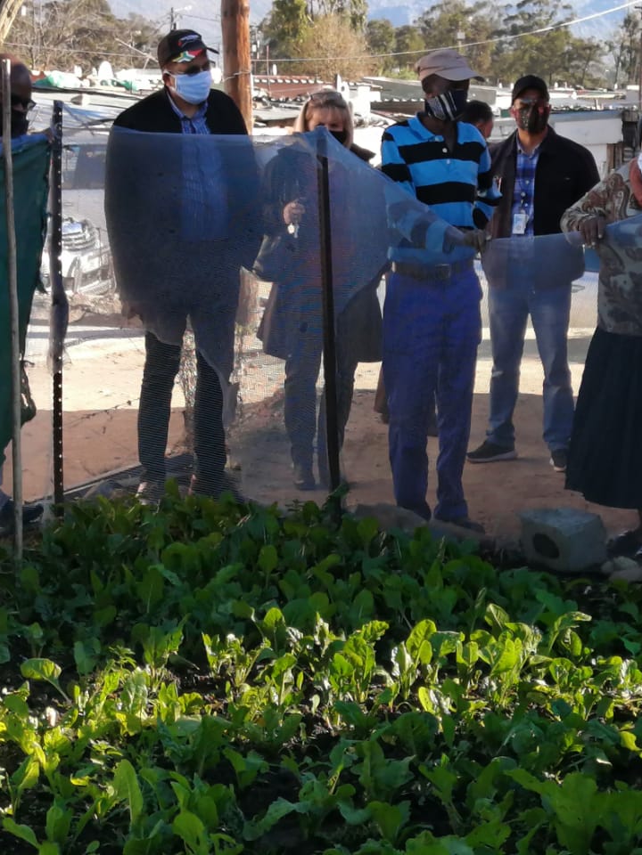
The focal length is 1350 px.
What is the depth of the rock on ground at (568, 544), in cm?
557.8
